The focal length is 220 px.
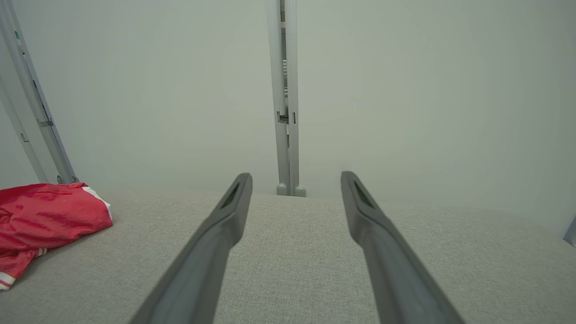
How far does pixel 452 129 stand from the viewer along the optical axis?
631 millimetres

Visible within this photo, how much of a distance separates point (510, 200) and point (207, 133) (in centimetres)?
102.3

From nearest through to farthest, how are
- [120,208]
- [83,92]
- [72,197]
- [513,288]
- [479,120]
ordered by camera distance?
[513,288] < [72,197] < [120,208] < [479,120] < [83,92]

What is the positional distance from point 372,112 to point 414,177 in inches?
9.97

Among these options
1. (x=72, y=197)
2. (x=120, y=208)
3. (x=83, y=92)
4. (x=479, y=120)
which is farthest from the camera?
(x=83, y=92)

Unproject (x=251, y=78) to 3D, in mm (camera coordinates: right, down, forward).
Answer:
(-112, -259, 700)

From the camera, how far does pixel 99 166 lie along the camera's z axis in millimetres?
948

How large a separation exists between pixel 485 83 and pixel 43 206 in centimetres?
99.5

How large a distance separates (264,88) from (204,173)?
40.6 centimetres

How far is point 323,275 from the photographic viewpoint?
282 millimetres

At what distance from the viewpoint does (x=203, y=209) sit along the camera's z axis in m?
0.436

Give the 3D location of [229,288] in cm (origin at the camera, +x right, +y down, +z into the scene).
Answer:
(-7.0, 15.6, 26.9)

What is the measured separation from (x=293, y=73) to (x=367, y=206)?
641mm

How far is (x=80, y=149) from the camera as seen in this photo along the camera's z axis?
0.931m

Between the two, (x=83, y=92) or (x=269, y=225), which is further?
(x=83, y=92)

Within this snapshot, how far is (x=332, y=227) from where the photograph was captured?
37.4 cm

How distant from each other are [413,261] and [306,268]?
256 millimetres

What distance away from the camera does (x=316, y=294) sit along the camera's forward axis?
258mm

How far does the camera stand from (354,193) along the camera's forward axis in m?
0.093

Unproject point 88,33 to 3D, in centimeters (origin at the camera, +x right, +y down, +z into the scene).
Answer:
(-69.1, -44.5, 73.6)

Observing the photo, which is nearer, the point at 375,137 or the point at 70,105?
the point at 375,137

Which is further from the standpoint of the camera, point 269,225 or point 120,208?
point 120,208

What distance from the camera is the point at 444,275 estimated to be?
0.278 metres
